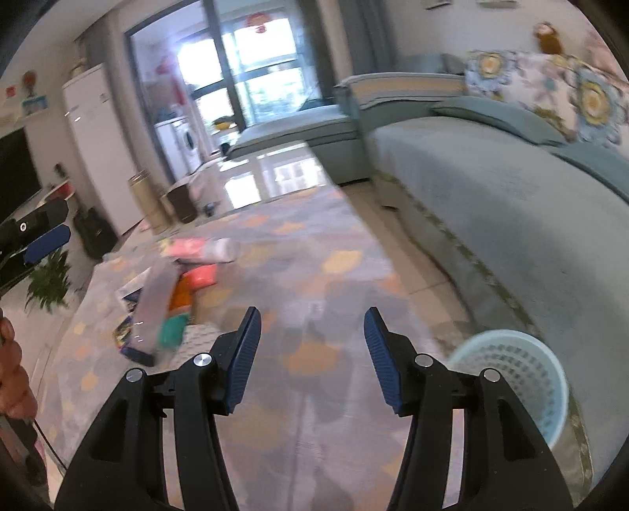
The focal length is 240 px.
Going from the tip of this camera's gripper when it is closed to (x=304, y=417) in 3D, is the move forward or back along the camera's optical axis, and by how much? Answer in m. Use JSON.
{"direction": "forward", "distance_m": 0.056}

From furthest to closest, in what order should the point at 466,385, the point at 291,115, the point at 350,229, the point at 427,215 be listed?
the point at 291,115, the point at 427,215, the point at 350,229, the point at 466,385

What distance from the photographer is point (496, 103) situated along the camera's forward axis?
0.601m

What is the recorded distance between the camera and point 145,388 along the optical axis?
57 millimetres

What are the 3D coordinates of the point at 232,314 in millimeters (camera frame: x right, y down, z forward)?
(-109, 78, 303)

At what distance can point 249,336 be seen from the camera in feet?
0.321

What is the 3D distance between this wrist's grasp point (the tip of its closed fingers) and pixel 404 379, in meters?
0.066

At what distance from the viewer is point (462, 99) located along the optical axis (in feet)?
2.469

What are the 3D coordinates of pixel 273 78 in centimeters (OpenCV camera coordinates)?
(-61.0, -259.9, 281.4)

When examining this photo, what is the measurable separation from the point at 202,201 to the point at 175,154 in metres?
2.496

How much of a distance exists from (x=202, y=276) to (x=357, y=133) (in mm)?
1125

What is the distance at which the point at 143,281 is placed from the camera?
1.075 feet

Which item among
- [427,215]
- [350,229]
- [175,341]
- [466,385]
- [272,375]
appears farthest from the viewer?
[427,215]

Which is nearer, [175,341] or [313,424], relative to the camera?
[313,424]

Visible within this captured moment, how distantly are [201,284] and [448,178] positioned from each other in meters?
0.614

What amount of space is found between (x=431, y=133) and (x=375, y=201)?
0.546 metres

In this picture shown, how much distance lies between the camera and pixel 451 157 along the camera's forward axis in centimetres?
53.0

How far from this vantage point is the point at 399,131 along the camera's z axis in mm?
789

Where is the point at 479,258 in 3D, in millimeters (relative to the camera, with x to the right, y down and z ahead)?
(406, 8, 497)

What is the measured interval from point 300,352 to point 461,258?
0.554m

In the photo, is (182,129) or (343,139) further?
(182,129)

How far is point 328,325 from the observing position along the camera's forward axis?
26.1 cm

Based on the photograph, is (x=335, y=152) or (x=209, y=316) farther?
(x=335, y=152)

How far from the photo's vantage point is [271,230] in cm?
44.5

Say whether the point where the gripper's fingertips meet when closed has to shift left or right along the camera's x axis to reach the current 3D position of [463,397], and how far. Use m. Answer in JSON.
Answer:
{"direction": "right", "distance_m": 0.050}

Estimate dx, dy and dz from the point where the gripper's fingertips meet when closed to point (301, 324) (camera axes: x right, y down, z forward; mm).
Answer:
(-16, 43, 140)

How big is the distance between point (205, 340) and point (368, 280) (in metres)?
0.215
